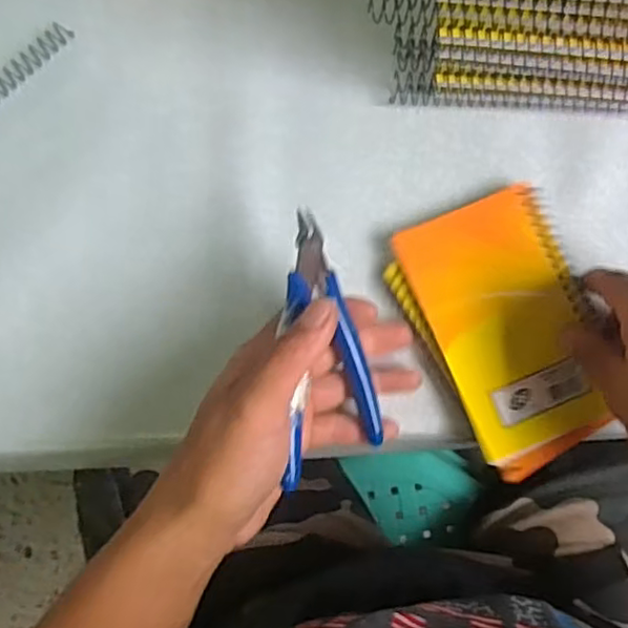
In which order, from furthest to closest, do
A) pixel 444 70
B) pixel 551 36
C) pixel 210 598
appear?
pixel 210 598
pixel 444 70
pixel 551 36

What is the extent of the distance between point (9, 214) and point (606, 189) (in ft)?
1.099

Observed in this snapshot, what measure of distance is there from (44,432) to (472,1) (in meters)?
0.313

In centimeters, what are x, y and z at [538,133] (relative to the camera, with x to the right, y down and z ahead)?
(12.8, -10.2, 36.0)

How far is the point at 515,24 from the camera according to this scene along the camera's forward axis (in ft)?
1.000

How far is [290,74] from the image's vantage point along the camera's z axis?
1.289 ft

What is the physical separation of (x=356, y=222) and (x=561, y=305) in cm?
12.2

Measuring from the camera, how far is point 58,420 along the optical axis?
15.14 inches

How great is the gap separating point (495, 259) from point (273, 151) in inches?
5.56

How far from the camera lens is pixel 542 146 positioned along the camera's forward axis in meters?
0.358

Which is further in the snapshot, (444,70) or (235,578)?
(235,578)

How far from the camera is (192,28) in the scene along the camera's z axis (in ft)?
1.330

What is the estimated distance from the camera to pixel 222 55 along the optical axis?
1.314 feet

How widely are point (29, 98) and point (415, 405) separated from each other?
0.283m

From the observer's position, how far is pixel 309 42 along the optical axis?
39.4 cm

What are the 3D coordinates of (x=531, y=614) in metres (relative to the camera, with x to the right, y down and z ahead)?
(0.104, 0.143, 0.296)

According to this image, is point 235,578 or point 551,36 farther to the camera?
point 235,578

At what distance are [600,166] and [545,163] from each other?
0.031 meters

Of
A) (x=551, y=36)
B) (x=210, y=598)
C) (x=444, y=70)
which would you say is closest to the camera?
(x=551, y=36)

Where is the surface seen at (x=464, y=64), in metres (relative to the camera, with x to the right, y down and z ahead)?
(0.080, -0.129, 0.335)

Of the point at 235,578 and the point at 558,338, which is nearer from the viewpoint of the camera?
the point at 558,338

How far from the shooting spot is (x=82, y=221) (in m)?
0.394

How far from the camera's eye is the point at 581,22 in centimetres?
29.5
